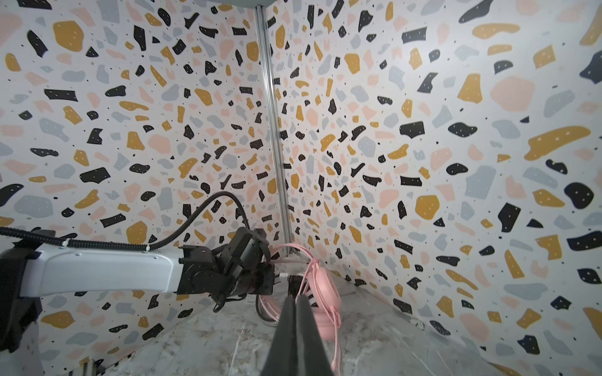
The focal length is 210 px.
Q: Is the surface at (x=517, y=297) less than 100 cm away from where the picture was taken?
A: Yes
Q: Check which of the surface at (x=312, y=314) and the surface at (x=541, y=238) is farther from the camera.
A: The surface at (x=541, y=238) sits farther back.
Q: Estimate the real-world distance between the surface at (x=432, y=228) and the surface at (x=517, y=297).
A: approx 19.2 cm
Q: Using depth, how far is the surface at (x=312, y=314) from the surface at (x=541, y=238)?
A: Just about 56.3 cm.
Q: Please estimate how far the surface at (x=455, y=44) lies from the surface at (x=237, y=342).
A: It comes to 86.8 cm.
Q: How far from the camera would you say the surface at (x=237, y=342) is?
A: About 61.1 cm.
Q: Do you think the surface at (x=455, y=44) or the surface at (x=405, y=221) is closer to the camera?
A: The surface at (x=455, y=44) is closest.
